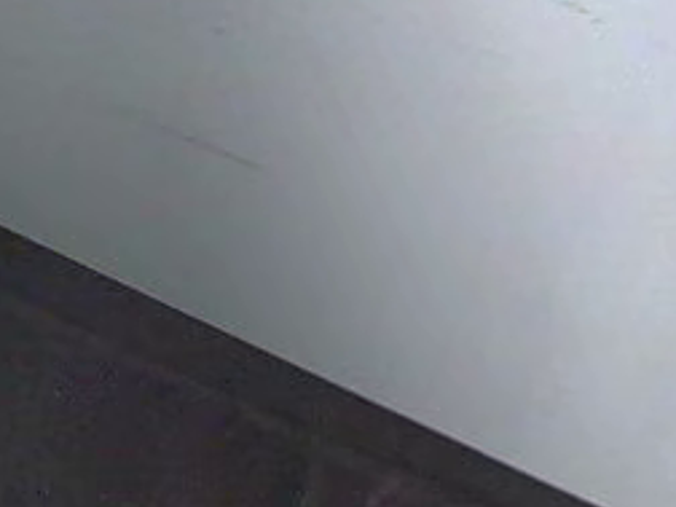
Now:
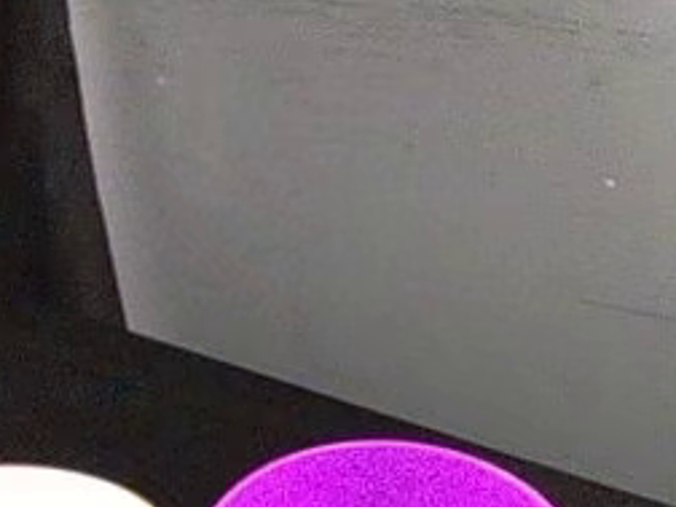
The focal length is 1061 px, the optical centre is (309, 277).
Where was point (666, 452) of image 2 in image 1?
[163, 268]
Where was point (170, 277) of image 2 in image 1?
out of view
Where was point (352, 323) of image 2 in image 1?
out of view
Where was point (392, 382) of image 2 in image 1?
out of view
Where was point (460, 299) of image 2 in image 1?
out of view
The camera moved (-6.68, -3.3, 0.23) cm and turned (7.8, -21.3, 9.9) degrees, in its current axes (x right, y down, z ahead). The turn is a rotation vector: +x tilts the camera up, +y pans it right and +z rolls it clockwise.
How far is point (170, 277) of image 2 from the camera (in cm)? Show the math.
Same point in image 1: out of view, so can't triangulate
Depth ≈ 101.7 cm
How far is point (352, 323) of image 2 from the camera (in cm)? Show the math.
Same point in image 1: out of view, so can't triangulate
Depth ≈ 90.6 cm
